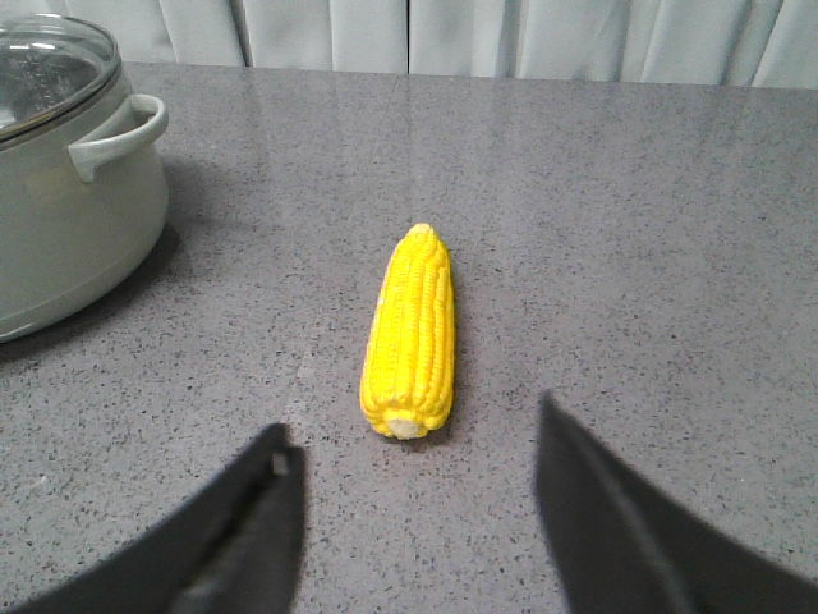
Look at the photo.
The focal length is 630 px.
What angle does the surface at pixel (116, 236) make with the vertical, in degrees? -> Around 0°.
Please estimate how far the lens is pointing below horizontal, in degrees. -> Around 42°.
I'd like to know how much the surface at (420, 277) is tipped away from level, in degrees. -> Around 6°.
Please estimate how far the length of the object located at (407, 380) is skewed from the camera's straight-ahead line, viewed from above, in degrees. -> Around 3°.
